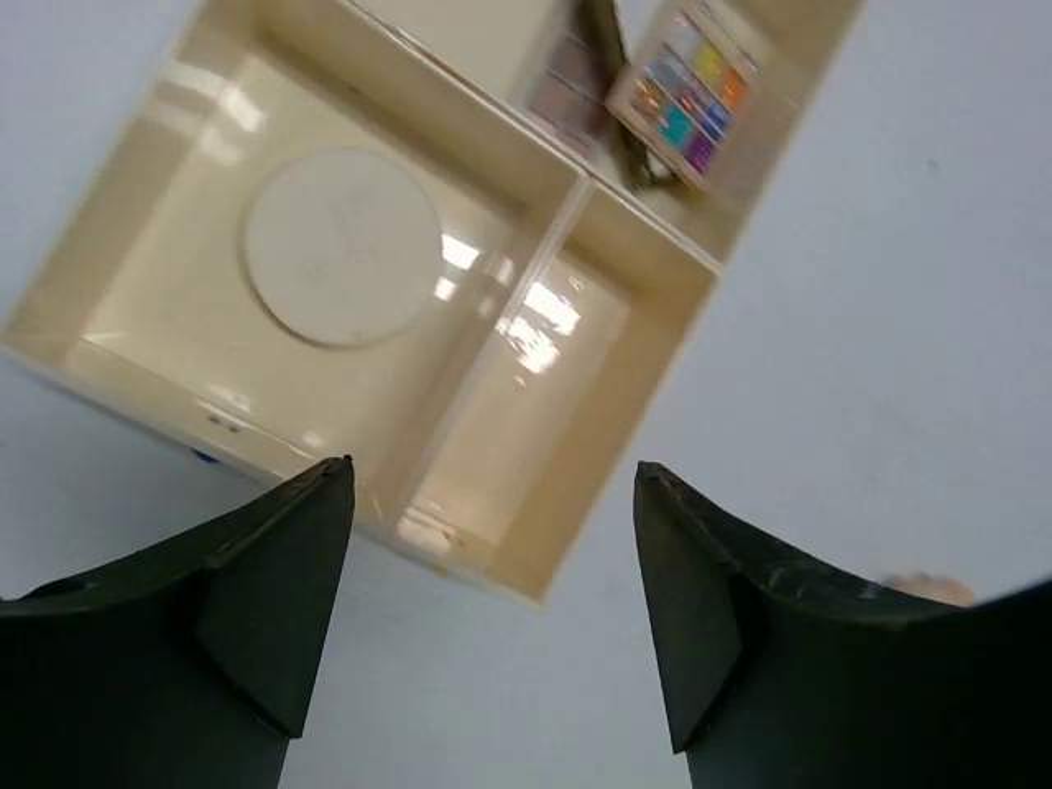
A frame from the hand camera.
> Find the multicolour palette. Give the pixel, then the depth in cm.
(x=691, y=91), 31.6 cm
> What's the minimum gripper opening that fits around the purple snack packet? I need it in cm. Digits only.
Not found.
